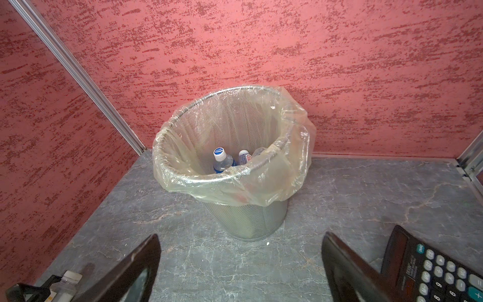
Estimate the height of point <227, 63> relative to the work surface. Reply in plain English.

Point <227, 63> is 31.1cm above the work surface.

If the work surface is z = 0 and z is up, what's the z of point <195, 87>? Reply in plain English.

Relative to the work surface, the height of point <195, 87> is 25.6cm.

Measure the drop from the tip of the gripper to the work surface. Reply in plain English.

To bring its tips level with the work surface, the hand must descend 35.9cm.

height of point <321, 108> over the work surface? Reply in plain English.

Relative to the work surface, the height of point <321, 108> is 15.8cm.

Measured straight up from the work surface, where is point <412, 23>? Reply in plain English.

Point <412, 23> is 32.3cm above the work surface.

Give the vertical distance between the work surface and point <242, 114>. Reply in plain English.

Relative to the work surface, the height of point <242, 114> is 22.1cm.

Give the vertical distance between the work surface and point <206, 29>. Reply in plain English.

Point <206, 29> is 39.2cm above the work surface.

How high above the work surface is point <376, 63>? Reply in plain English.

Relative to the work surface, the height of point <376, 63> is 26.0cm.

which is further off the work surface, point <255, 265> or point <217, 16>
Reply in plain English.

Of point <255, 265> and point <217, 16>, point <217, 16> is higher.

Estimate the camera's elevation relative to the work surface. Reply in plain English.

The lens's height over the work surface is 45.7cm.

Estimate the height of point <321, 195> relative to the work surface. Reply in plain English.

Point <321, 195> is 0.0cm above the work surface.

